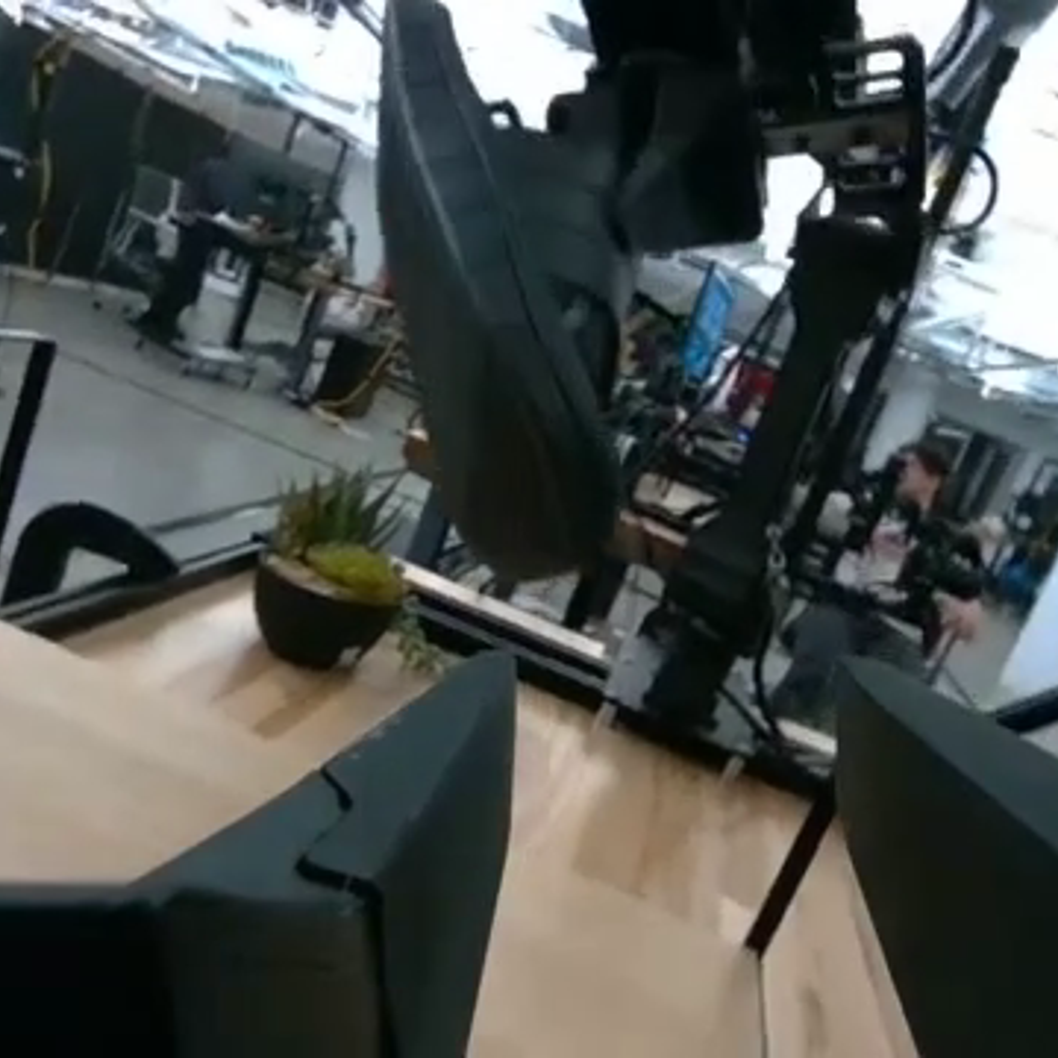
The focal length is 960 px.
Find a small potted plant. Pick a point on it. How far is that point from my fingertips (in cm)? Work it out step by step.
Where the fingertips would meet: at (691, 703), depth ~ 11.0 cm
Small potted plant: at (333, 589), depth ~ 63.0 cm
Forward = object depth - fingertip depth = 63.0 - 11.0 = 52.0 cm
Right of the fingertips ~ -18.8 cm
Down from the fingertips ~ 1.5 cm
Distance = sqrt(forward**2 + right**2 + down**2) = sqrt(52.0**2 + (-18.8)**2 + 1.5**2) = 55.3 cm
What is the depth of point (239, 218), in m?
4.728
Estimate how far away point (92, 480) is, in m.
3.478
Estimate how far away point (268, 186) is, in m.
4.716
